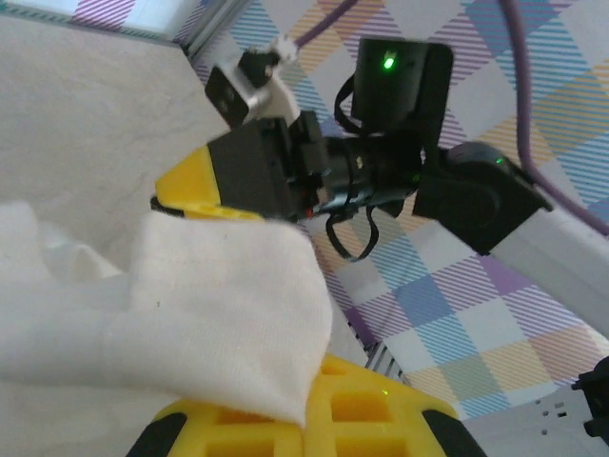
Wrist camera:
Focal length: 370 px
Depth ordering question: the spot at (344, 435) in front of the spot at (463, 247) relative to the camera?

yep

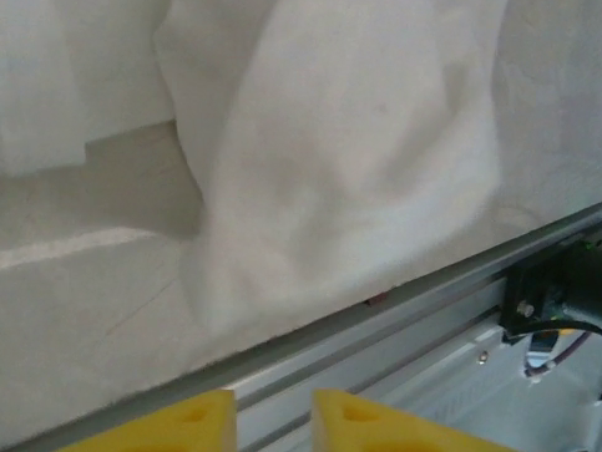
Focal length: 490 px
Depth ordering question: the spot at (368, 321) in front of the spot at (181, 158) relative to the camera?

nope

